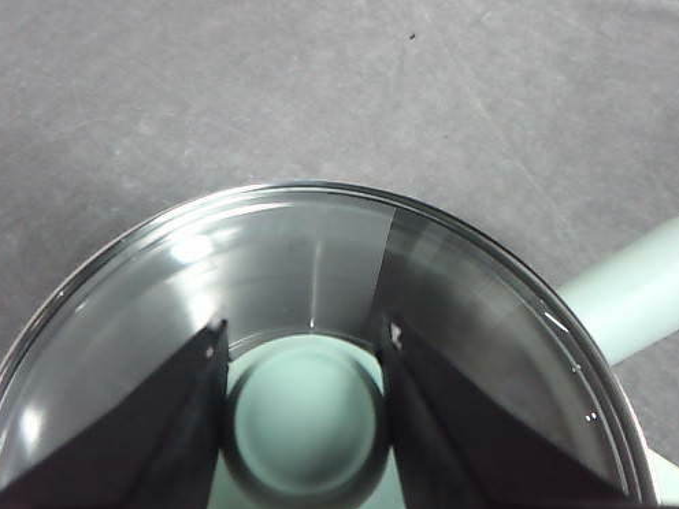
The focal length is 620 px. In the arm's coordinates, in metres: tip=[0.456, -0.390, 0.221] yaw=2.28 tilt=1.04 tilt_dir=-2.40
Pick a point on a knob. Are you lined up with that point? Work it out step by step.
Knob: at (305, 427)
Where the gripper would land if it went straight down: (309, 335)
Gap right in the image ≈ -0.001 m
Gap up in the image ≈ -0.019 m
Image right, in the arm's axes = (cos(yaw), sin(yaw)) = (cos(2.28), sin(2.28)) = (-0.651, 0.759)
Image up, in the arm's axes = (-sin(yaw), cos(yaw)) = (-0.759, -0.651)
Move = gap right × image right + gap up × image up = -0.001 × (-0.651, 0.759) + (-0.019) × (-0.759, -0.651) = (0.015, 0.012) m
New position = tip + move = (0.456, -0.390) + (0.015, 0.012) = (0.471, -0.378) m
Length of the move = √(0.015² + 0.012²) = 0.019 m
Lined up (within 0.02 m)? 0.019 < 0.02, so yes
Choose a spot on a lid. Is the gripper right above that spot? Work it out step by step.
Lid: at (268, 267)
Where the gripper would land if it went straight down: (309, 335)
Gap right in the image ≈ -0.016 m
Gap up in the image ≈ 0.048 m
Image right, in the arm's axes = (cos(yaw), sin(yaw)) = (cos(2.28), sin(2.28)) = (-0.651, 0.759)
Image up, in the arm's axes = (-sin(yaw), cos(yaw)) = (-0.759, -0.651)
Move = gap right × image right + gap up × image up = -0.016 × (-0.651, 0.759) + 0.048 × (-0.759, -0.651) = (-0.026, -0.043) m
New position = tip + move = (0.456, -0.390) + (-0.026, -0.043) = (0.430, -0.433) m
Length of the move = √((-0.026)² + (-0.043)²) = 0.050 m
Lined up (within 0.02 m)? 0.050 ≥ 0.02, so no
